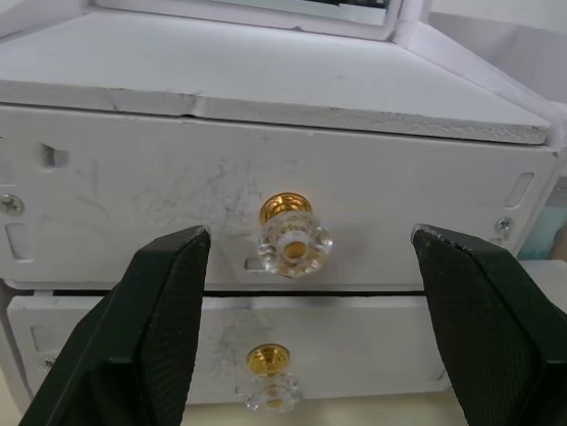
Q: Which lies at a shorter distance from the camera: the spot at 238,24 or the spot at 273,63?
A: Looks like the spot at 273,63.
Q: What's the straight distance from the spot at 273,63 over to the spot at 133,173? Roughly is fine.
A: Approximately 6cm.
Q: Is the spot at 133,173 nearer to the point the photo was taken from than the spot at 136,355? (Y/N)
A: N
